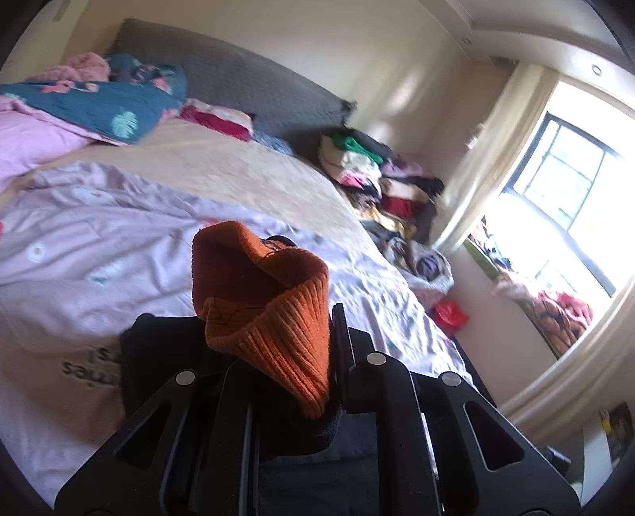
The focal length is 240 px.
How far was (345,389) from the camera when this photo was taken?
67 millimetres

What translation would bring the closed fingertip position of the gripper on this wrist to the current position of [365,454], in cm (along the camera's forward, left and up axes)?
(12.4, -6.9, -25.0)

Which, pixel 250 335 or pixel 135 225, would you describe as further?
pixel 135 225

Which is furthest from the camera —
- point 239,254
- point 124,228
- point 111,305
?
point 124,228

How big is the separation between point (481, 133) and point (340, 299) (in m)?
2.065

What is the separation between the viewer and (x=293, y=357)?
7.1 centimetres

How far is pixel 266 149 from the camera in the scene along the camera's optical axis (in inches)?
57.82

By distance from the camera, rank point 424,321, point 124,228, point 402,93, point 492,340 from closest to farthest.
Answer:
point 124,228, point 424,321, point 492,340, point 402,93

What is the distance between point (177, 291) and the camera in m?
0.326

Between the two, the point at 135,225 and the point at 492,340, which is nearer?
the point at 135,225

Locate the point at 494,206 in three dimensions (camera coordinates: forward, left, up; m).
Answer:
(2.014, -1.839, 0.483)

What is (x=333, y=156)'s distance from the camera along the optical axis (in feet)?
5.471

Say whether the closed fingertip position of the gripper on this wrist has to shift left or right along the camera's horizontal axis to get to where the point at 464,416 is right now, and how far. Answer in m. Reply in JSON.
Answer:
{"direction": "right", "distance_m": 0.040}

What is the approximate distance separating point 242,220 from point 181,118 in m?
1.135

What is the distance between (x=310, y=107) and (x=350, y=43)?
0.808m

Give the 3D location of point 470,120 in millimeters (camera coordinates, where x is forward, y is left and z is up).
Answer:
(1849, -1560, 1346)

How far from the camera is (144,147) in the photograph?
2.138 ft

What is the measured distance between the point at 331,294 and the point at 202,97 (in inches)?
66.83

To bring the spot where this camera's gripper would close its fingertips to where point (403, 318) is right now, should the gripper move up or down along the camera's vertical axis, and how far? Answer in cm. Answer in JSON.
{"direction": "down", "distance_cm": 14.7}

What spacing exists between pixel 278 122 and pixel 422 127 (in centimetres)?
164.3

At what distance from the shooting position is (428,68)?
1.842 m

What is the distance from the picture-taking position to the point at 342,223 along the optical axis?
40.58 inches

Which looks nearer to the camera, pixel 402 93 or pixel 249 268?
pixel 249 268

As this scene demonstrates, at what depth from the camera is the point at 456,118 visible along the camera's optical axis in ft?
6.584

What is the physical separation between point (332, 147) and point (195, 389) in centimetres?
187.1

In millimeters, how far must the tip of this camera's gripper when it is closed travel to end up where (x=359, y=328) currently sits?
405

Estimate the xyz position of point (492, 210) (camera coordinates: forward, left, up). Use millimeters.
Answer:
(2004, -1794, 436)
